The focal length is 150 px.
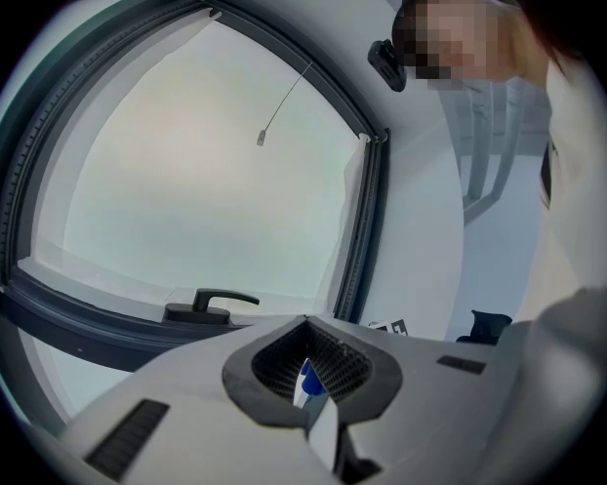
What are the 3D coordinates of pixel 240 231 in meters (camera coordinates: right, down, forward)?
(-0.128, -0.022, 0.286)

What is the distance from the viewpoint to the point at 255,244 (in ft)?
1.009

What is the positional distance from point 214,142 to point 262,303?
362mm

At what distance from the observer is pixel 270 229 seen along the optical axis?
32.7 centimetres

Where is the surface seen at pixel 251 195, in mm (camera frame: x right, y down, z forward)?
(-110, -99, 292)

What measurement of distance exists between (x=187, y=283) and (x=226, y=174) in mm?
221

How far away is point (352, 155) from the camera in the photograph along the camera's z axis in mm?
497

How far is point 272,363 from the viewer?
0.067 meters

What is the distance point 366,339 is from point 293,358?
0.165 ft

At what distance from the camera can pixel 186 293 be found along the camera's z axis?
22.6cm

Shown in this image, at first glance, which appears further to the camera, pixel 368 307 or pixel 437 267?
pixel 368 307

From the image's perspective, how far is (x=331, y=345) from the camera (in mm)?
75

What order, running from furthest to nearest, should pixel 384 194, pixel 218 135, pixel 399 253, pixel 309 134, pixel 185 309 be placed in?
1. pixel 384 194
2. pixel 399 253
3. pixel 309 134
4. pixel 218 135
5. pixel 185 309

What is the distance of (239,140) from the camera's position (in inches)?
10.26

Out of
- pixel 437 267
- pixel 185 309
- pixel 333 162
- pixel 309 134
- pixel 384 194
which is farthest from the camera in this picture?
pixel 384 194

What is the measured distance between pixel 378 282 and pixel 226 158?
20.50 inches

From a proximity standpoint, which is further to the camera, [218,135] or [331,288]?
[331,288]

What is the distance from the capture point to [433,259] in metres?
0.327

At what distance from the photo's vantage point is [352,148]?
504mm

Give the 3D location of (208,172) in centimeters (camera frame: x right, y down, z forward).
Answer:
(-17.9, -13.2, 23.4)

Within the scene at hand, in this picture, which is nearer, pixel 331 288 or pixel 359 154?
pixel 331 288

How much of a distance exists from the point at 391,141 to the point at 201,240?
2.506 ft

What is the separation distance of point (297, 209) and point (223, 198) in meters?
0.175
